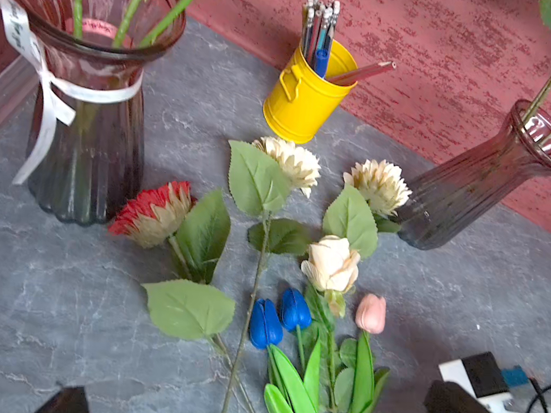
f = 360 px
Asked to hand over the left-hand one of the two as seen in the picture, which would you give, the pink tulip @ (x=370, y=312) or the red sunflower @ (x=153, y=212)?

the red sunflower

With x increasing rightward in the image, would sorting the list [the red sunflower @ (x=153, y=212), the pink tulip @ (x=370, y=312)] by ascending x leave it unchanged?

yes

